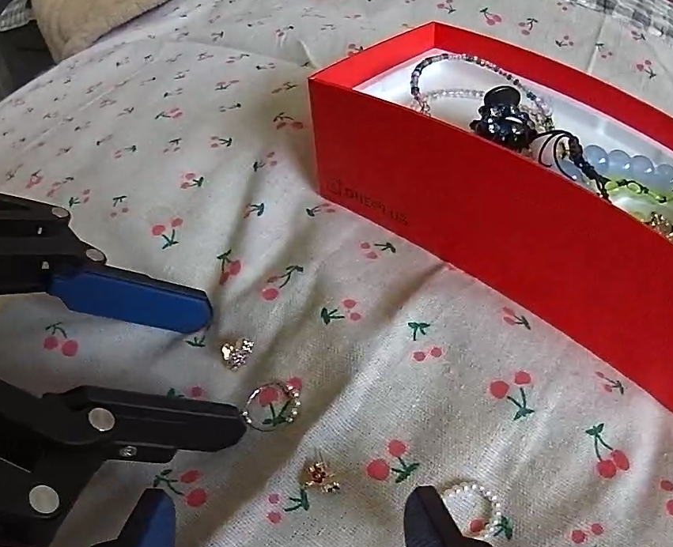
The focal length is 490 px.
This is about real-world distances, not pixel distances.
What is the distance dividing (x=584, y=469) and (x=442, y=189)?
0.101 meters

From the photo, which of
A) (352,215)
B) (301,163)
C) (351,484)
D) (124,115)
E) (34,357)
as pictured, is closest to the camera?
(351,484)

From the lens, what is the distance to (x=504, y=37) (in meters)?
0.322

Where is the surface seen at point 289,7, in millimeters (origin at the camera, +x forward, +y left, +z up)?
(396, 35, 245)

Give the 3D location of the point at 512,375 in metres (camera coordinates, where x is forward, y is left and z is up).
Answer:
(0.144, -0.056, -0.030)

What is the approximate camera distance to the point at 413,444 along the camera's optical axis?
13.5 centimetres

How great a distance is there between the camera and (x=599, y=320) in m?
0.145

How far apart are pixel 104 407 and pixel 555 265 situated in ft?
0.453

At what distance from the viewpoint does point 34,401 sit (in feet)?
0.307

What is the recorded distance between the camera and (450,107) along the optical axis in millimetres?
196

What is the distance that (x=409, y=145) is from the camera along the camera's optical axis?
161mm

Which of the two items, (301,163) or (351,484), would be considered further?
(301,163)

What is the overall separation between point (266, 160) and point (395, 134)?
0.254 feet

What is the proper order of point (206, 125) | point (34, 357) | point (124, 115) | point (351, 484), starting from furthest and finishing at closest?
point (124, 115) → point (206, 125) → point (34, 357) → point (351, 484)

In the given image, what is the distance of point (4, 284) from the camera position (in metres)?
0.130

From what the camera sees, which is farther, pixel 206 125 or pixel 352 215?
pixel 206 125

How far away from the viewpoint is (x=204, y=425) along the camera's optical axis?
12.6 cm

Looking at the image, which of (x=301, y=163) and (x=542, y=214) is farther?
(x=301, y=163)

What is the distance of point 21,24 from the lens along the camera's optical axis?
810 millimetres

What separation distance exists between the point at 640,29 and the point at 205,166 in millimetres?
331

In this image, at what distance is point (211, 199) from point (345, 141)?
0.066m

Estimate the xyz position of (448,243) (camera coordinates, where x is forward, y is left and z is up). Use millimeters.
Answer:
(177, -41, 12)

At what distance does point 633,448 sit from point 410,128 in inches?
4.90
